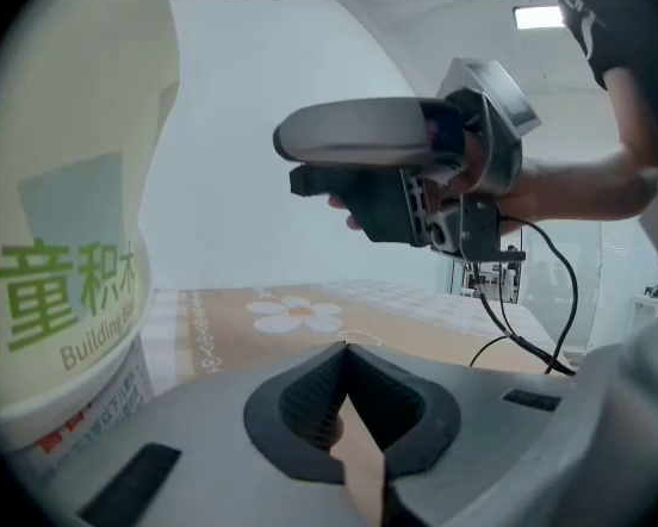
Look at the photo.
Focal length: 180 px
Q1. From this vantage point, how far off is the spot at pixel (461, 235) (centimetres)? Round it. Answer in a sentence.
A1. From where the picture was taken, the spot at pixel (461, 235) is about 11 centimetres away.

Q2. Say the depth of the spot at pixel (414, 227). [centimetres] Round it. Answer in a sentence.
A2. Along the camera's viewing axis, the spot at pixel (414, 227) is 15 centimetres out.

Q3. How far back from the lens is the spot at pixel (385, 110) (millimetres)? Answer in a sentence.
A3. The spot at pixel (385, 110) sits 86 millimetres from the camera.

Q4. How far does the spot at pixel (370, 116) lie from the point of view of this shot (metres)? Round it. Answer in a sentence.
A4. The spot at pixel (370, 116) sits 0.09 metres from the camera.

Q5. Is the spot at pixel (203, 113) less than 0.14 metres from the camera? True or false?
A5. False

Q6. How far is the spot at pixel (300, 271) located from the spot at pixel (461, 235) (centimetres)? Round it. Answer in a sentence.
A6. The segment joining the spot at pixel (300, 271) and the spot at pixel (461, 235) has a length of 49 centimetres.

